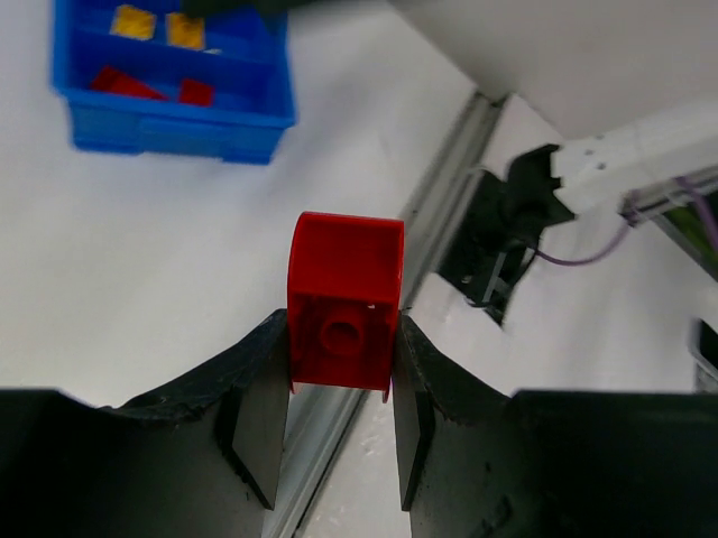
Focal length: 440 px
Q1. Is the point at (358, 465) nearer the camera than the point at (380, 181) is?
[A] No
[B] Yes
A1. B

Q2. What's the distance from my viewpoint to the point at (27, 146)?
[A] 385 mm
[B] 757 mm
A2. A

Q3. What's the depth to the point at (549, 100)?
[A] 393 mm
[B] 713 mm
[C] 217 mm
A3. B

